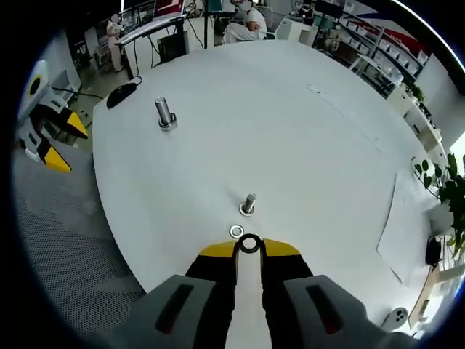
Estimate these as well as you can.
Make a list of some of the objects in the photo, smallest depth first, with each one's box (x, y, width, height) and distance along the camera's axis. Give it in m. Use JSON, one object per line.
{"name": "silver metal bolt", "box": [240, 193, 16, 24], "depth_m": 0.182}
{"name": "silver metal bolt", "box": [155, 97, 22, 34], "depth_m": 0.248}
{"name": "silver metal washer", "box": [158, 113, 19, 19], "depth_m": 0.257}

